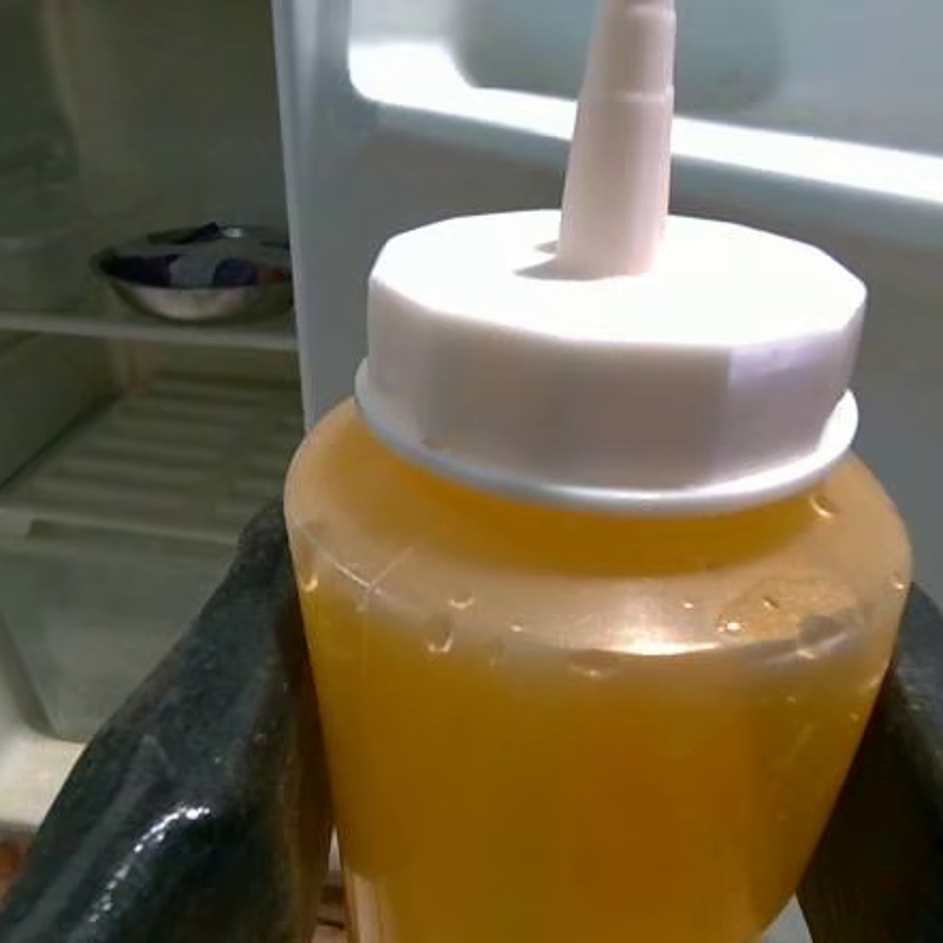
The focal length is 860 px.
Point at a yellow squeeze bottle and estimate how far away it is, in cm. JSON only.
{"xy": [604, 560], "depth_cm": 5.8}
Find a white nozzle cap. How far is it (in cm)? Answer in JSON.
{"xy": [609, 357], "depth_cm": 5.3}
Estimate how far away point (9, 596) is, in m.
0.678
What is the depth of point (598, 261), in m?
0.061
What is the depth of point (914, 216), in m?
0.141
